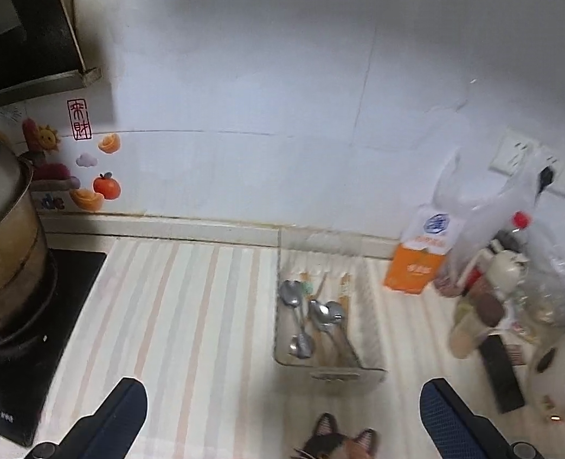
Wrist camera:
> What is the depth value of point column 217, row 279?
23.2 inches.
> How much distance separates the camera from point column 90, row 49?
16.2 inches.
> Compare the depth of point column 516, row 331 and point column 475, row 387. Which is farther?
Point column 516, row 331.
> Please estimate how far point column 516, row 331 lies from point column 90, row 49.
37.2 inches.
> What is the depth value of point column 132, row 68?
17.4 inches.
